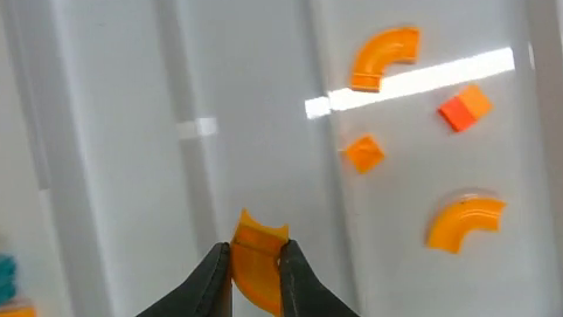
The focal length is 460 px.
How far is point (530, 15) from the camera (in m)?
0.22
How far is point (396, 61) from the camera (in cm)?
23.7
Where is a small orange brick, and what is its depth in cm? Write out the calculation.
Location: (363, 153)
Opposite edges: (353, 163), (378, 144)
Apparent span = √((378 − 353)² + (163 − 144)²) = 31 px
Actual span ≈ 1.6 cm
Distance = focal length × actual span ÷ apparent span = 460 × 1.6 ÷ 31 = 23.7 cm
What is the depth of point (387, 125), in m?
0.24
